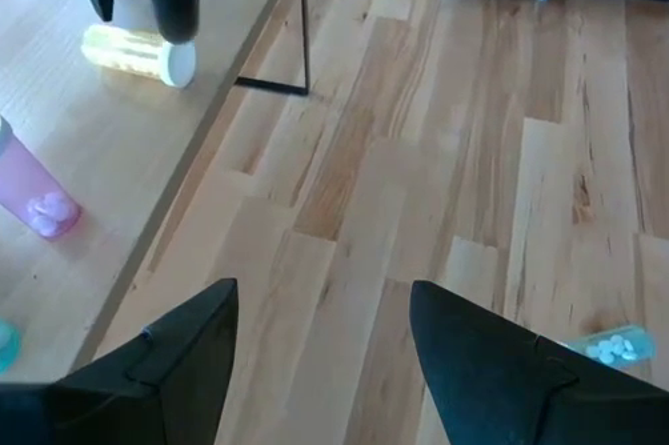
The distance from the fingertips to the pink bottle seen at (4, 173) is 0.14 metres.
